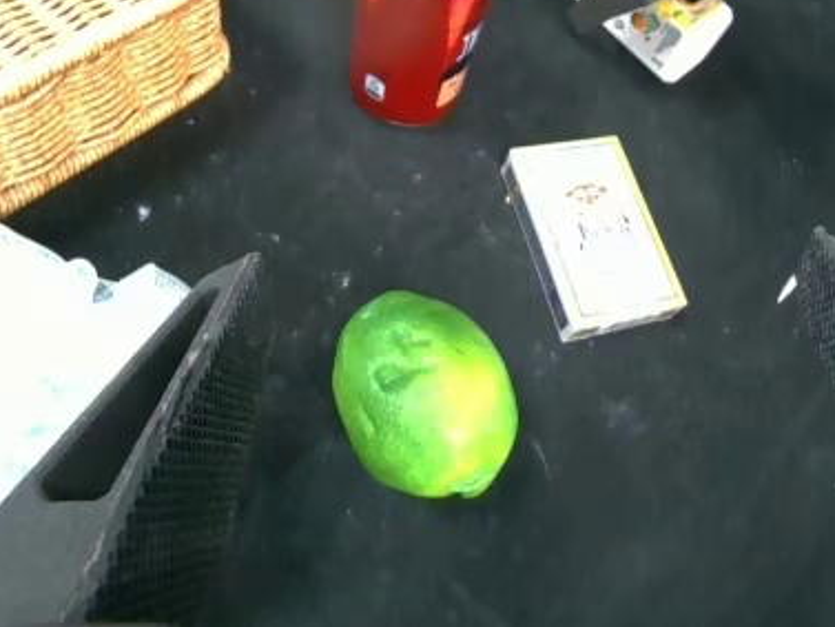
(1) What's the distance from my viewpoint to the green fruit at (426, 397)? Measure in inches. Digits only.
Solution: 9.7
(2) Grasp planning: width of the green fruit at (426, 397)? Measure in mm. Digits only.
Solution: 65
